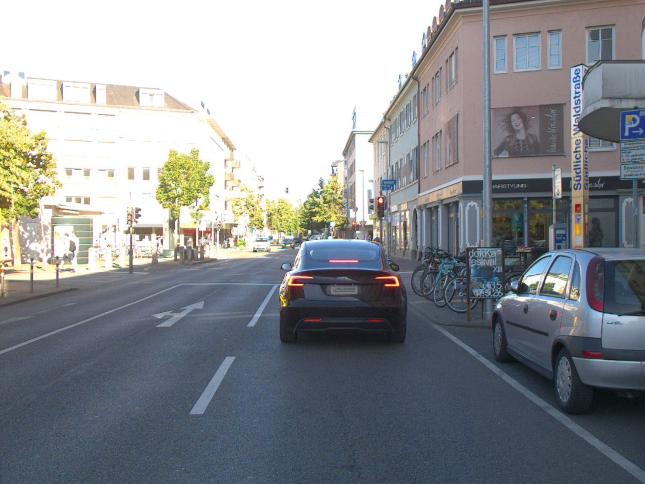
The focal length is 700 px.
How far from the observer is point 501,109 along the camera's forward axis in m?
30.7

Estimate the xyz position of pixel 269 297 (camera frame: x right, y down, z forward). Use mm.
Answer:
(-1329, 1329, 17806)

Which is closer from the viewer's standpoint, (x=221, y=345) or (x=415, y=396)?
(x=415, y=396)

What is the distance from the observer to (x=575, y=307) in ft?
20.6

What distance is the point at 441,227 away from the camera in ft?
119

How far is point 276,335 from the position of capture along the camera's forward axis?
1094 centimetres

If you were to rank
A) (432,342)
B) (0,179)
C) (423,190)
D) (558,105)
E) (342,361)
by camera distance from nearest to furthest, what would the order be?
1. (342,361)
2. (432,342)
3. (0,179)
4. (558,105)
5. (423,190)

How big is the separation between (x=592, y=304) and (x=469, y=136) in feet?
85.4

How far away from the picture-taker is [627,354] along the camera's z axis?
5827 mm

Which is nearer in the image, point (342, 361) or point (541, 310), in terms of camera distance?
point (541, 310)

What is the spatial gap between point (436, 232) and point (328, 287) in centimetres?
3054

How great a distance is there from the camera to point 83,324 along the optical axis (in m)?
13.1

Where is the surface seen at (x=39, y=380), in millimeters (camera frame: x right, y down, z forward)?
(-3025, 1416, 7588)

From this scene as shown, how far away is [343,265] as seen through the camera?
31.4 ft

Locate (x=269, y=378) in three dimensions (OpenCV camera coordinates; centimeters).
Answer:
(-57, 140, 763)

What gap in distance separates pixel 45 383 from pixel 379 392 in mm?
3560

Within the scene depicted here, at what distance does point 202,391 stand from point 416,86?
132 feet

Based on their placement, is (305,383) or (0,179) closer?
(305,383)

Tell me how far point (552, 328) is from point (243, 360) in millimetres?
3768

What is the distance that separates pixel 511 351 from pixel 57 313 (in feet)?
34.3

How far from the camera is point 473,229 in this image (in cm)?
3107

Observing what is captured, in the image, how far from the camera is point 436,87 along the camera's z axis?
3825 centimetres

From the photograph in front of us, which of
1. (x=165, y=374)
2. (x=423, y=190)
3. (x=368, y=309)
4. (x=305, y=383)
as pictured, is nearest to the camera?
(x=305, y=383)
